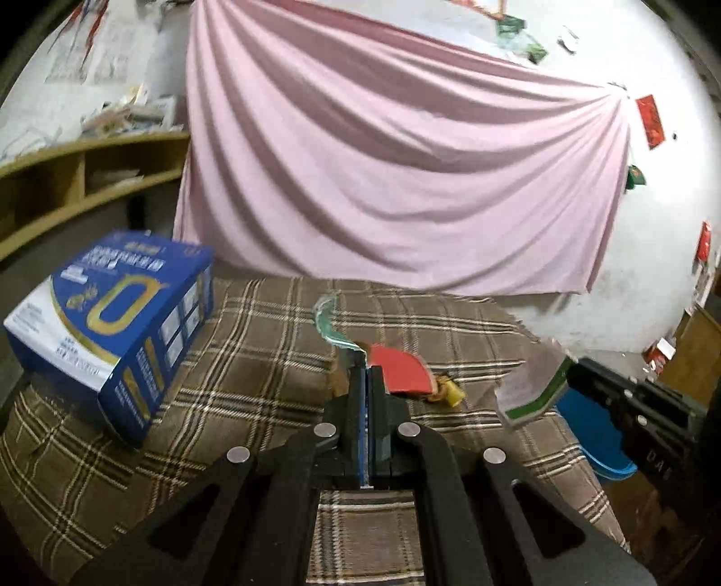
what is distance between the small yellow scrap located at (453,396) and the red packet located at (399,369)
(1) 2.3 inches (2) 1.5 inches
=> 1
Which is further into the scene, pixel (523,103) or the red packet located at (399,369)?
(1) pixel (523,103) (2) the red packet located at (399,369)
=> 1
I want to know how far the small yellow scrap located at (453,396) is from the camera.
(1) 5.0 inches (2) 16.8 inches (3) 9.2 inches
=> 3
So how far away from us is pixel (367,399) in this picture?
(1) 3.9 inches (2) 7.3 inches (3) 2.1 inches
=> 1
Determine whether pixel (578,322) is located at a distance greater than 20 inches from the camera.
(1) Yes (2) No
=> 1
